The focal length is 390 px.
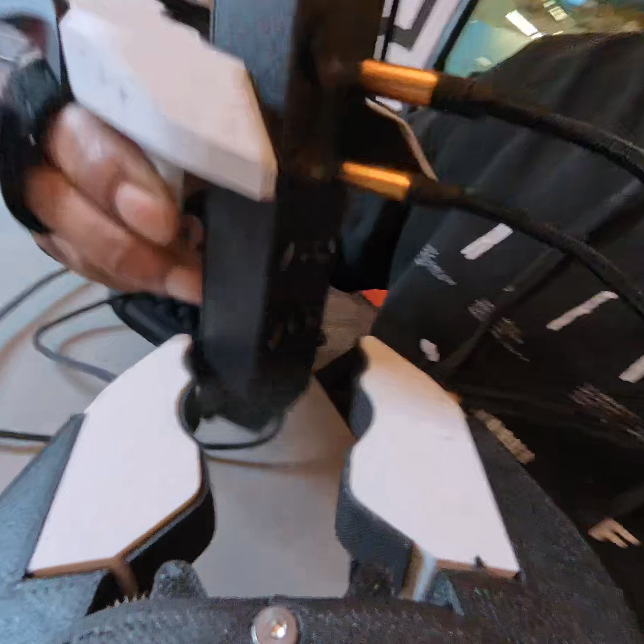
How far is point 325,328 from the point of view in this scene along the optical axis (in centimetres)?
52.2

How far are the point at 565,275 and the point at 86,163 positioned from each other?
0.264m

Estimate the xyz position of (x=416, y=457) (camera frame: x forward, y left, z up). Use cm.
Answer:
(8.0, -1.9, -2.9)

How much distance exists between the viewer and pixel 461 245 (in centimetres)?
30.8

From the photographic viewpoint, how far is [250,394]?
0.110 meters

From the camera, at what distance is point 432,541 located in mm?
63

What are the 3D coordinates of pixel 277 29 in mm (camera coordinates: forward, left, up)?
(81, 9, 55)

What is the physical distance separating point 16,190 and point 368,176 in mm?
105

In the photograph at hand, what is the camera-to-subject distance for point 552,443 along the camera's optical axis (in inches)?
9.30

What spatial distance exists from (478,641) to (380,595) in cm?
1.3

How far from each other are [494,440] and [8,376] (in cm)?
25.4

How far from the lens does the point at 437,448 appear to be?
0.273 ft

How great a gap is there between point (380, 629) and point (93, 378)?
9.54 inches

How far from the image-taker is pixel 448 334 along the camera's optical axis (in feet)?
0.962

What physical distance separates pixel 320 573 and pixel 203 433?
0.357 feet

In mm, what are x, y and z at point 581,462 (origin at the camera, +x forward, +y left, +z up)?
(226, -143, -81)

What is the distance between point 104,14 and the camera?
8.0cm

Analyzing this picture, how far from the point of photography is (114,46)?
7.4 centimetres
